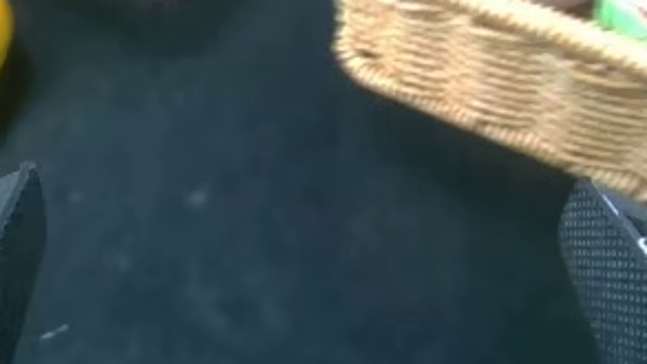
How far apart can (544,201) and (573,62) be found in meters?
0.054

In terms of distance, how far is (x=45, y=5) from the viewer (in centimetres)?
32.5

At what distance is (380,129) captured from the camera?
268 millimetres

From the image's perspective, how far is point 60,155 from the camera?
11.18 inches

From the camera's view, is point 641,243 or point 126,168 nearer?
point 641,243

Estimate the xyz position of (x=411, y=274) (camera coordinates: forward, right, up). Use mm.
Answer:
(240, 29, -31)

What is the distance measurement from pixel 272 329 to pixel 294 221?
0.131ft

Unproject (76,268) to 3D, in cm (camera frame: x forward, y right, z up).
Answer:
(25.8, -9.2, -3.2)

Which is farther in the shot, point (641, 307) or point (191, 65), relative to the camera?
point (191, 65)

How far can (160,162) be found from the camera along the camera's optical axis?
0.903 feet

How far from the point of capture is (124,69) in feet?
0.985

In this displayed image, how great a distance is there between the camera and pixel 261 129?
27.6 centimetres

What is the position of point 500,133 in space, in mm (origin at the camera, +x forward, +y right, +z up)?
(254, 59, 16)

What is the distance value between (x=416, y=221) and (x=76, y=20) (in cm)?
18.0

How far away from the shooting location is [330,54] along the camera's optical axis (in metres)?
0.287

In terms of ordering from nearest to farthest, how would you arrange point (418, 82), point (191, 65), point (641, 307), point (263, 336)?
point (641, 307)
point (263, 336)
point (418, 82)
point (191, 65)

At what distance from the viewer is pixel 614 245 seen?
4.52 inches

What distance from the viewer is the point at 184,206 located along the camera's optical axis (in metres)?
0.264

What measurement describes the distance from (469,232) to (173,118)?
12.3 cm

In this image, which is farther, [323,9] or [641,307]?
[323,9]

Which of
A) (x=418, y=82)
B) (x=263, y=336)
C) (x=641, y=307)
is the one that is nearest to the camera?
(x=641, y=307)

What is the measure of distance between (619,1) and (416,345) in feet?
0.437

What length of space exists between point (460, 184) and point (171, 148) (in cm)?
11.0
